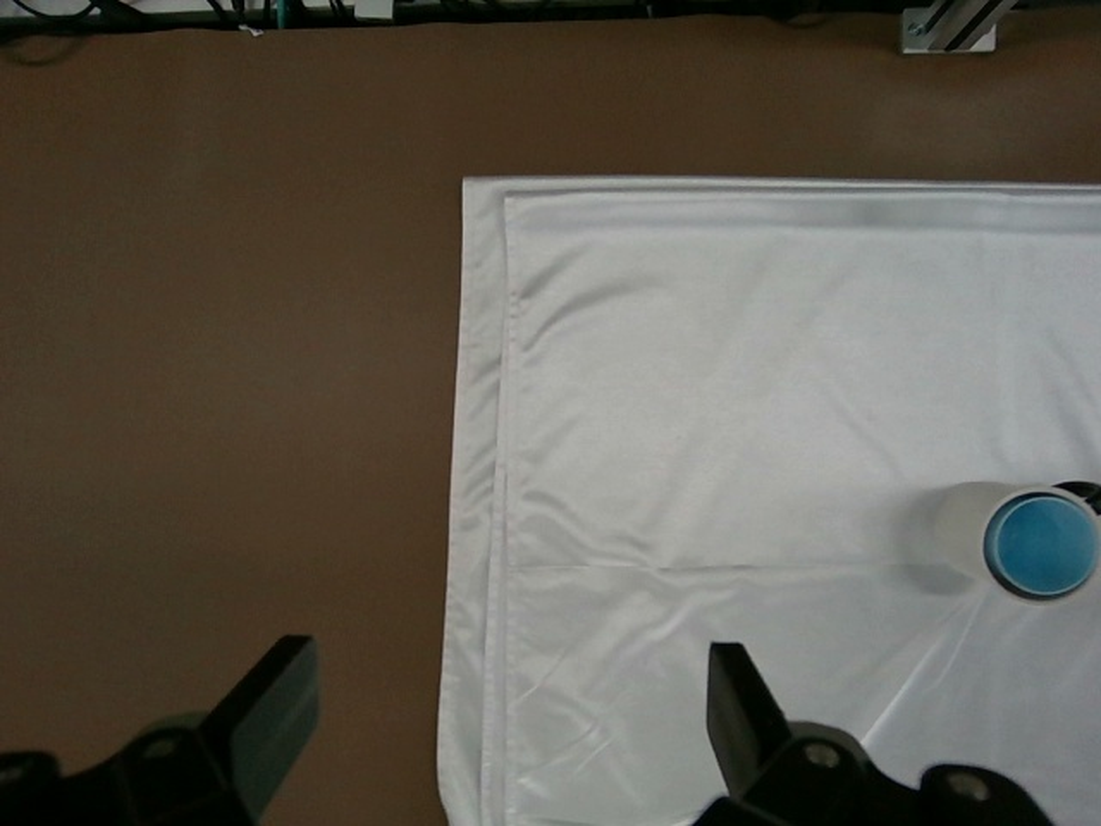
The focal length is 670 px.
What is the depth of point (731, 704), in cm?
12.8
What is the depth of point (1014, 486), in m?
0.556
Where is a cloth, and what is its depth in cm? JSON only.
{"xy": [728, 382], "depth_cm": 62.1}
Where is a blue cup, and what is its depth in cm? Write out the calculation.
Position in the image: (1041, 537)
Endpoints: (1040, 494), (1040, 599)
Size in pixels = 599 - 494 = 105 px
Actual size ≈ 8.2 cm
Depth = focal length · actual size / size in pixels = 670 · 8.2 / 105 = 52.3 cm
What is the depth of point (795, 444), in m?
0.616
